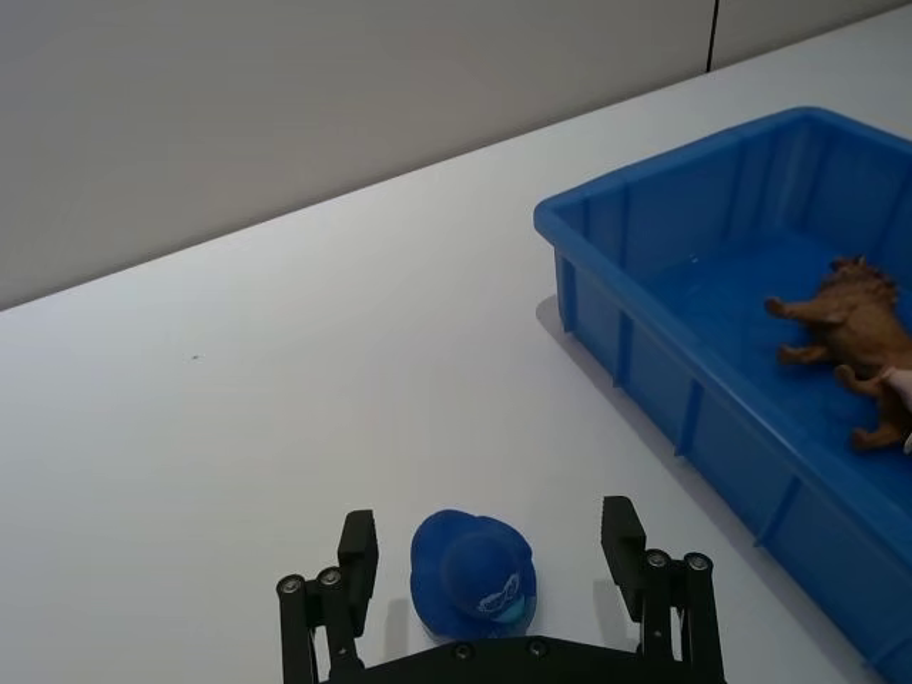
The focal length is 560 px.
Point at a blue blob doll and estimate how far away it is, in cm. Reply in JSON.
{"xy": [473, 574], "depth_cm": 17.4}
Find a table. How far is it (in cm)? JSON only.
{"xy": [215, 429], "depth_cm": 28.8}
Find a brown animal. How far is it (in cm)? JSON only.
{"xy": [854, 318], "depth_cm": 24.2}
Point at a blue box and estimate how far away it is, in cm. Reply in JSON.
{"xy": [627, 230], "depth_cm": 29.3}
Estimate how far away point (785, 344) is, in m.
0.274
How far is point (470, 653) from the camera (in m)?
0.124
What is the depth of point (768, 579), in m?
0.203
